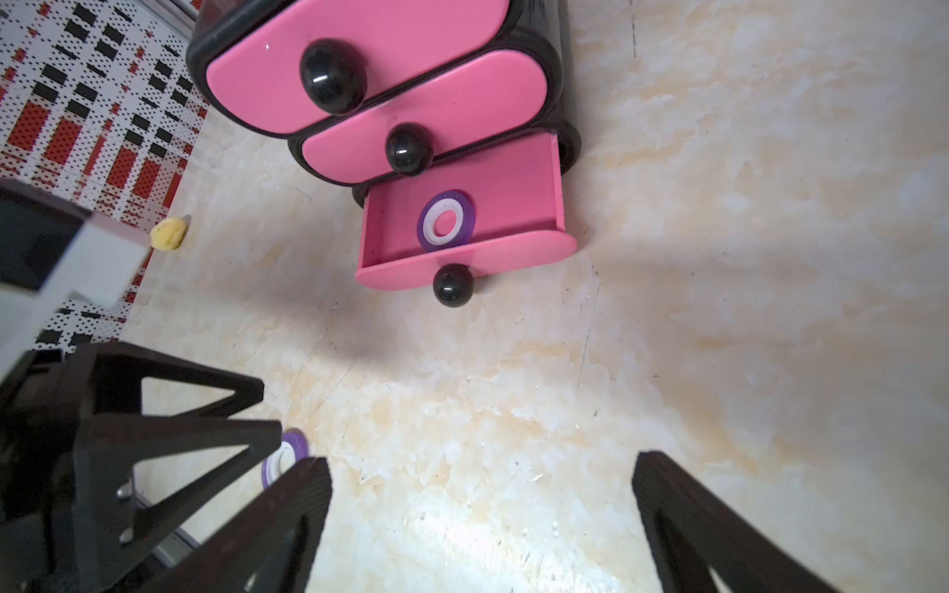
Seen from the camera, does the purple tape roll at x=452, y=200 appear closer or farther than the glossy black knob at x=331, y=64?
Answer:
Farther.
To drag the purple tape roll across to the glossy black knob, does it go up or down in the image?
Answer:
Up.
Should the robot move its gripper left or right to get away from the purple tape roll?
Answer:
Right.
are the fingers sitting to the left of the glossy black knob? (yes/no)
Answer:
No.
